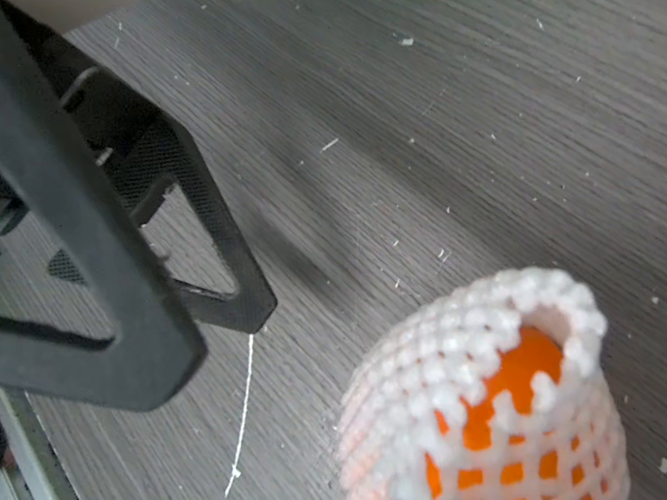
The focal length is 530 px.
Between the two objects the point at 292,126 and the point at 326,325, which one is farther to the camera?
the point at 292,126

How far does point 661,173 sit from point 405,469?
0.142 meters

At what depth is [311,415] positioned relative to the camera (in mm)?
230

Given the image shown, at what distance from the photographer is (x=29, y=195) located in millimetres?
101

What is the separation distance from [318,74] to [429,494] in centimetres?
21.5

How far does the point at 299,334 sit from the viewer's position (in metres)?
0.241

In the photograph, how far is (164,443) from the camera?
0.889 feet

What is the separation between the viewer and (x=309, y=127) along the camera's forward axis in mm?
263

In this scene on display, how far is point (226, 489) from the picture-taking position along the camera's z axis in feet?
0.808

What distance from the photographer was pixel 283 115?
0.898 feet

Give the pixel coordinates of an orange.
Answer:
(530, 368)

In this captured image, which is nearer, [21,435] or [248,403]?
[248,403]

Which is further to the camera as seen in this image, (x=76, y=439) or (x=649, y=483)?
(x=76, y=439)

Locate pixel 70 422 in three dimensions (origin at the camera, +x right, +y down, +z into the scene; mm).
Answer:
(-130, 82, 309)

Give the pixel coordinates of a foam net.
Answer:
[426,372]

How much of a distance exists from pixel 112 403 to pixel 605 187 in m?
0.163

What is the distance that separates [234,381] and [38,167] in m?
0.169

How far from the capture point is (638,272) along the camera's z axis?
0.168m

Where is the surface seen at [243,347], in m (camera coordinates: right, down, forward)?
(-0.038, 0.041, 0.257)
